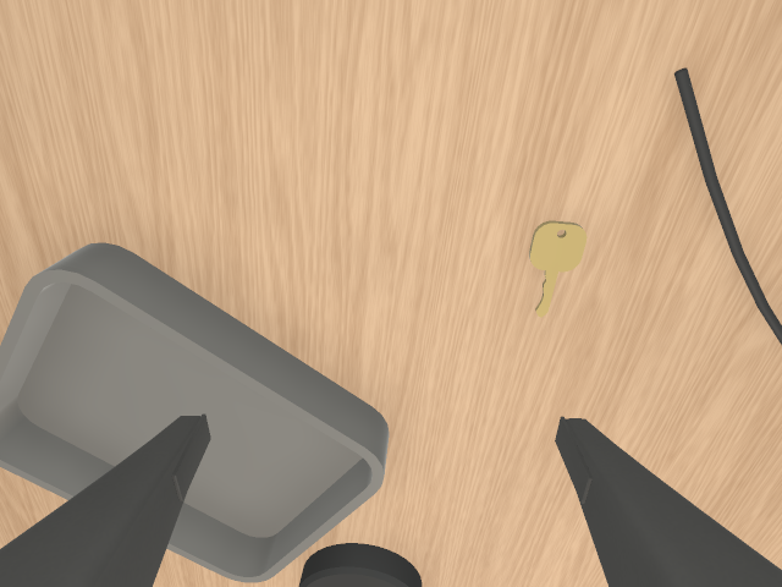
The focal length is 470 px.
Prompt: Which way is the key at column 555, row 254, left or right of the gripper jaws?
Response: right

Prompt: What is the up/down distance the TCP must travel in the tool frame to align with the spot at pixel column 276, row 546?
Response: 21.2 centimeters down

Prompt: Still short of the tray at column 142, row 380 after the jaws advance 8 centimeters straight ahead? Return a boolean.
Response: true

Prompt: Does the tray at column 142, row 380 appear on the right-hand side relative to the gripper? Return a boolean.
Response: false

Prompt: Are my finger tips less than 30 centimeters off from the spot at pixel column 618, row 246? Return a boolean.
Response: true

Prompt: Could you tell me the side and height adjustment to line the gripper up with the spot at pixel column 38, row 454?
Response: 21.2 centimeters left, 13.5 centimeters down

